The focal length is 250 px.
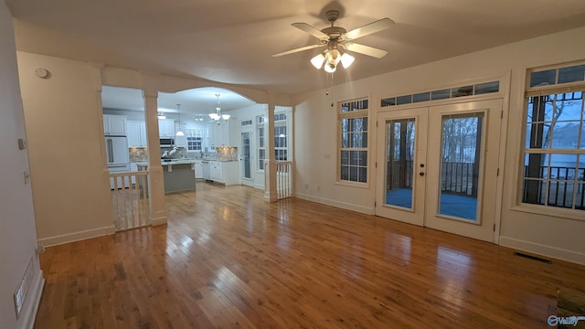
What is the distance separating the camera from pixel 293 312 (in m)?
2.10

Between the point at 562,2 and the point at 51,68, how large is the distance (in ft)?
19.0

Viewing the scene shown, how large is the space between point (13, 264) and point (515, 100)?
5.31 metres

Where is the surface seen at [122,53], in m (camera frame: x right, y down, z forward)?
(-2.22, -1.46, 3.26)

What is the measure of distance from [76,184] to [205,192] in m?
3.76

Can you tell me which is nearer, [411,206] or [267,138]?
[411,206]

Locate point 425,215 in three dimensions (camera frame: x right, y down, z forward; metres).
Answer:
(2.19, 0.84, 4.11)

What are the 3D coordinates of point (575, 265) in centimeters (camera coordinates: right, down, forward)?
(320, 114, 281)

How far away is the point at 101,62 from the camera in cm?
360

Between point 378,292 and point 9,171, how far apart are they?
3191mm

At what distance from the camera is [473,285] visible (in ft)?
8.04

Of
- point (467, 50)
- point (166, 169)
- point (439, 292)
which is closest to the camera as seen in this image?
point (439, 292)

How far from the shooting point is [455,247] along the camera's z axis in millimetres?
3332

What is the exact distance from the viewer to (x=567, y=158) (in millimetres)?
2959

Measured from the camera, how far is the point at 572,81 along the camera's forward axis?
2865mm

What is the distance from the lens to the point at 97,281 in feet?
8.45

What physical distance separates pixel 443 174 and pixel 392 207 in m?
1.05

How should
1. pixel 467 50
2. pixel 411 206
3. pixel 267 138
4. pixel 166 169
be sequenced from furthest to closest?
1. pixel 166 169
2. pixel 267 138
3. pixel 411 206
4. pixel 467 50

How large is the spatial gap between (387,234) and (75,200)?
462cm

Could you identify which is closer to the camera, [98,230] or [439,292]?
[439,292]

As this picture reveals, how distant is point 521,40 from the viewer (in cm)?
310

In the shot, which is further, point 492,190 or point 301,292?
point 492,190

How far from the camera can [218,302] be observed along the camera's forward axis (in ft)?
7.27
